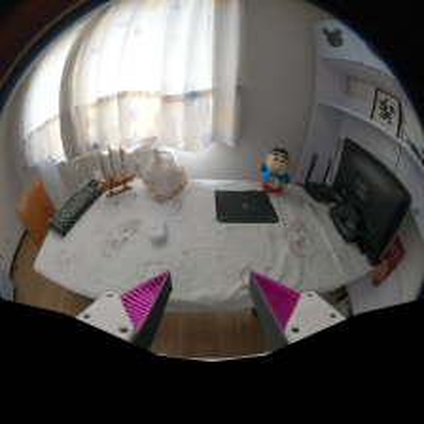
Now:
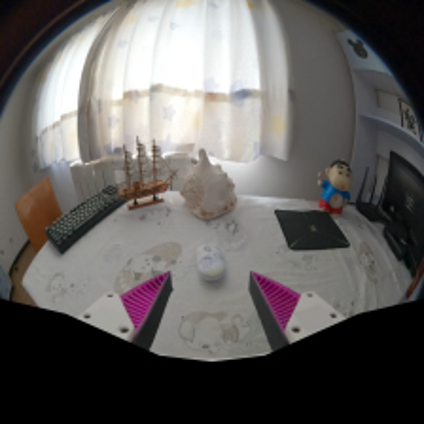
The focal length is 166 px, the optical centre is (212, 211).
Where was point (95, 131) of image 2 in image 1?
[76, 133]
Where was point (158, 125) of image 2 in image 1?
[125, 125]
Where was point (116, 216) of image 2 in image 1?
[98, 203]
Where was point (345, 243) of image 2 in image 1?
[274, 219]
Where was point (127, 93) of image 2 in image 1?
[100, 99]
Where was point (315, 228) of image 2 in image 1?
[246, 205]
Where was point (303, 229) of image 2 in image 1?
[235, 206]
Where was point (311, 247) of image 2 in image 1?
[237, 220]
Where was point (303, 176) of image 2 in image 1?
[253, 159]
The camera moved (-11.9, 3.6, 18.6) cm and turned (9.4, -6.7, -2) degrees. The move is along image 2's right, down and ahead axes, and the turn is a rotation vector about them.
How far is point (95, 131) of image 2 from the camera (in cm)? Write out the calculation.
Same point in image 1: (76, 133)
Lens distortion: too large to triangulate
Depth by eye: about 61.7 cm
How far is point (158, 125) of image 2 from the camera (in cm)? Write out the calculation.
Same point in image 1: (125, 125)
Lens distortion: too large to triangulate
Depth by eye: about 65.2 cm
